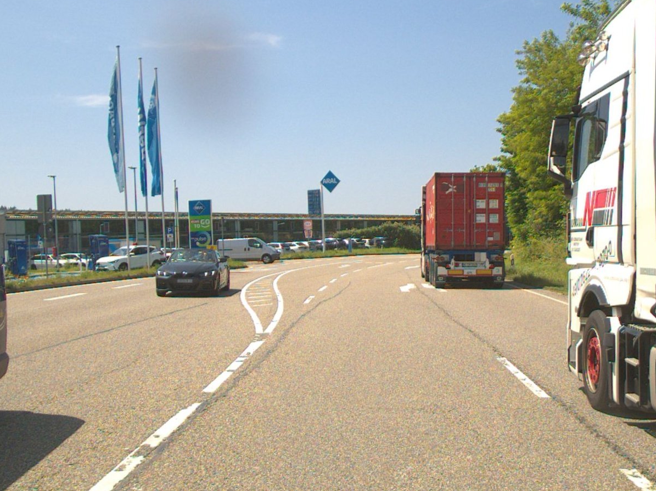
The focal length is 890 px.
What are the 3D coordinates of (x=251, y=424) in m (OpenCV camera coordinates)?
(-0.65, 1.46, 7.61)

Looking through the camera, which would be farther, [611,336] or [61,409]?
[61,409]

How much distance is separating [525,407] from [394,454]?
2.24 metres

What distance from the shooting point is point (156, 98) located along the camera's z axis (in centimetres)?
4646

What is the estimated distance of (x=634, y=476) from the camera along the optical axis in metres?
6.03

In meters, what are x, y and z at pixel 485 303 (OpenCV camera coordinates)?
(4.38, 1.53, 24.46)

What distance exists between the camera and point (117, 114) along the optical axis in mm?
41483

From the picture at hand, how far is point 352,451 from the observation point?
6665mm

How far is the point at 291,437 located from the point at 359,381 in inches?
119

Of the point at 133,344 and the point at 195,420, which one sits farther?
the point at 133,344

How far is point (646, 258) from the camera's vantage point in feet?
22.7

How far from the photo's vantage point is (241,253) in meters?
67.3

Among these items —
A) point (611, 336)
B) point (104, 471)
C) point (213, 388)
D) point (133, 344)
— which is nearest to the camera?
point (104, 471)

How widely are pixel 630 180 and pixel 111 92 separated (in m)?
36.7

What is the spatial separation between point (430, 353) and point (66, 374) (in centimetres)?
503

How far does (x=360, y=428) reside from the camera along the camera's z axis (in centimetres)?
756

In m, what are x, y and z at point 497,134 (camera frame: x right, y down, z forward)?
(11.27, -7.02, 58.39)

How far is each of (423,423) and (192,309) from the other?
1441 cm

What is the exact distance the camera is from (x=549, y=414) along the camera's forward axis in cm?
819

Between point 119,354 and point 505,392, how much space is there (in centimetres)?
561

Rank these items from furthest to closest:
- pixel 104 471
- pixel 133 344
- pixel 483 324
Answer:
pixel 483 324
pixel 133 344
pixel 104 471

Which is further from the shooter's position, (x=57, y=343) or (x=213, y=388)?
(x=57, y=343)

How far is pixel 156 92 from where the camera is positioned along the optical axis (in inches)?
1826
